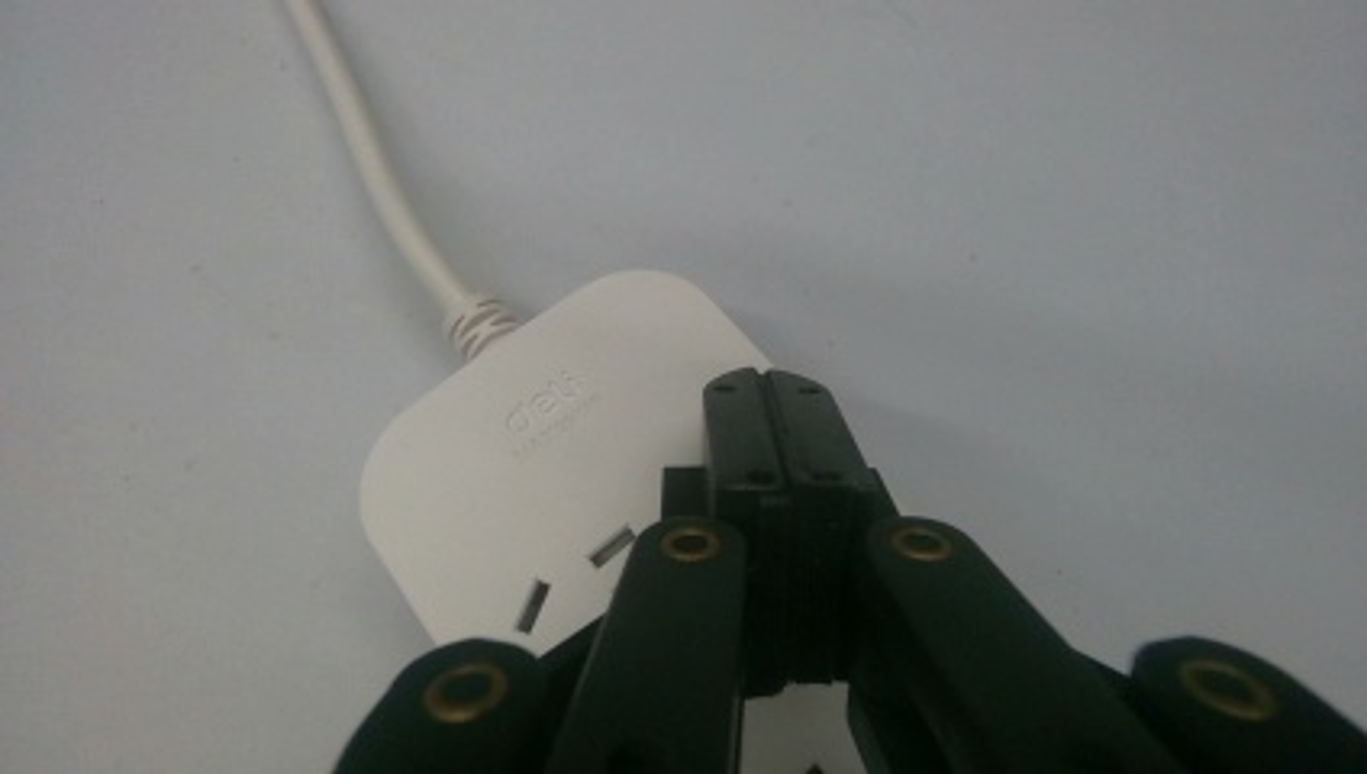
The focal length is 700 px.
What is the true length of the power strip located at (533,466), not its size in pixels?
(A) 10.0cm
(B) 4.7cm
(C) 14.7cm
(D) 6.9cm
Answer:
D
